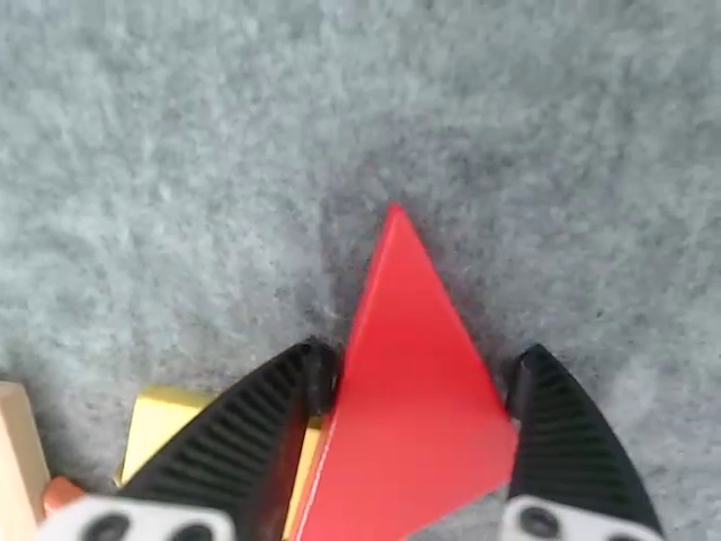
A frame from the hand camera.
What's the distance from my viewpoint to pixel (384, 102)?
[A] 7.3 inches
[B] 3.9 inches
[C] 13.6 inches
B
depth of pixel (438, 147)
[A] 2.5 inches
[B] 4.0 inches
B
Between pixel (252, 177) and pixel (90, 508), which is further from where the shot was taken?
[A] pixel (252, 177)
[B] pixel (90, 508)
A
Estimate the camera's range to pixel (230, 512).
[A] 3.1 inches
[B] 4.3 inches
A
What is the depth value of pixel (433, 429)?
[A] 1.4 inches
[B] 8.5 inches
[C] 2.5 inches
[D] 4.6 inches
D
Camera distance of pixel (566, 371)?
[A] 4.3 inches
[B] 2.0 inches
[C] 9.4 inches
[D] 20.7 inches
A
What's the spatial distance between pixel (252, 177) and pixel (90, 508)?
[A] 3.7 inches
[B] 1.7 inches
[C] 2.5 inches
C
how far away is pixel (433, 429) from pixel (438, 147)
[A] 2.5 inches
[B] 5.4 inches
A
